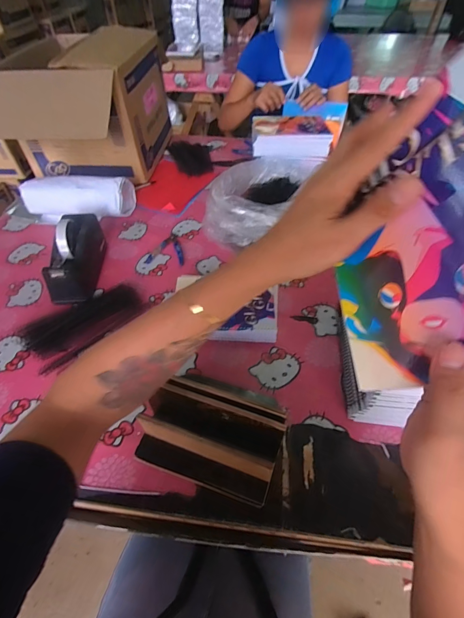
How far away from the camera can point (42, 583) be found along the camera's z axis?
42.19 inches

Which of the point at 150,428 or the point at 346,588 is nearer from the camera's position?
the point at 150,428

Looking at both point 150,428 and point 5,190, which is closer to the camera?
point 150,428

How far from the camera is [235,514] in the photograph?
0.43 meters

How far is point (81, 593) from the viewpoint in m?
1.10

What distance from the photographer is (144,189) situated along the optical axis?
0.99 metres

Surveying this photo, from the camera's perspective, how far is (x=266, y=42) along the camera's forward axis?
1180 mm

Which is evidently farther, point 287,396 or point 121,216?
point 121,216

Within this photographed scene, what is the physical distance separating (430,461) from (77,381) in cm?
27.5

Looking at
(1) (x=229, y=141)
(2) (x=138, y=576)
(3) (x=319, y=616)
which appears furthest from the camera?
(1) (x=229, y=141)

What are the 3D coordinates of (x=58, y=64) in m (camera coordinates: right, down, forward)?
(-0.452, -0.636, 0.844)

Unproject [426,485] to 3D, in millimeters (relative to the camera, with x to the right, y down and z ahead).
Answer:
(125, 114, 209)

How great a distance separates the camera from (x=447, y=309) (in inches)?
8.42

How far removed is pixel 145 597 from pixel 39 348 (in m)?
0.45

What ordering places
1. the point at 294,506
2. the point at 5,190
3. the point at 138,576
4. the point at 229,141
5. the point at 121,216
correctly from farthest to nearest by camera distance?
the point at 5,190 > the point at 229,141 > the point at 121,216 > the point at 138,576 > the point at 294,506

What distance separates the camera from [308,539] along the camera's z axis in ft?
1.40

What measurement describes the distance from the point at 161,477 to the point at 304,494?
0.662 ft

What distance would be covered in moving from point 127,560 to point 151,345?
1.677 ft

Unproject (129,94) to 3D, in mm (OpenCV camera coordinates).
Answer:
(-275, -574, 869)

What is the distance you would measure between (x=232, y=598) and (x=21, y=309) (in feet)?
2.17

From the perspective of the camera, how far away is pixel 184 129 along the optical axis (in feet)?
8.15

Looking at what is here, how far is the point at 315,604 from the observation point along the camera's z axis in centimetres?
104.1
